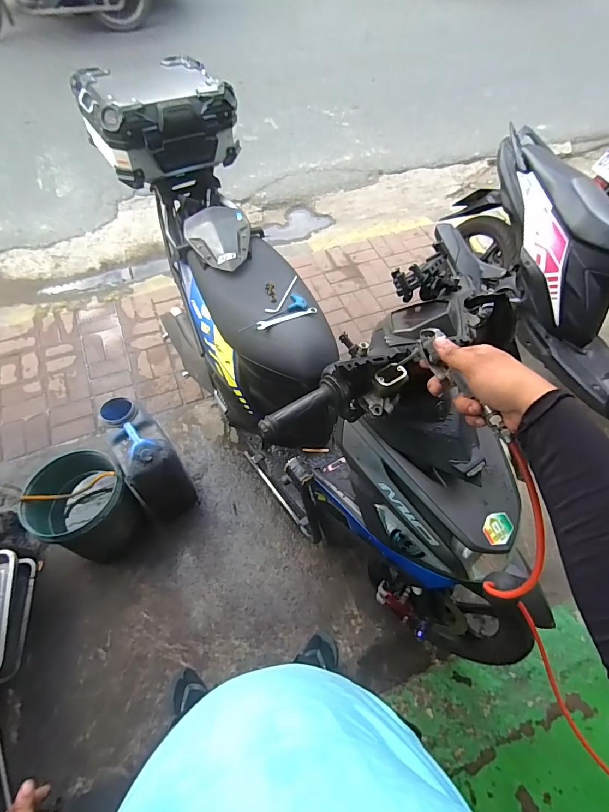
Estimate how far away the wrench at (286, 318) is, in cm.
107.0
